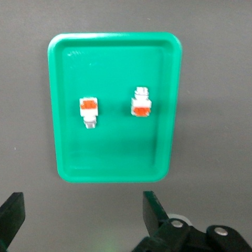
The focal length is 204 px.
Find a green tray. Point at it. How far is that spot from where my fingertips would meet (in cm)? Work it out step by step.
Where the fingertips would meet: at (84, 205), depth ≈ 16.4 cm
Green tray: at (111, 62), depth ≈ 43.0 cm
Forward = object depth - fingertip depth = 43.0 - 16.4 = 26.6 cm
Right of the fingertips ≈ 4.1 cm
Down from the fingertips ≈ -20.1 cm
Total distance = sqrt(forward^2 + right^2 + down^2) = sqrt(26.6^2 + 4.1^2 + (-20.1)^2) = 33.6 cm
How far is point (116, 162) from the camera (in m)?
0.506
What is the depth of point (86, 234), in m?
0.583
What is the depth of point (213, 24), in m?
0.406
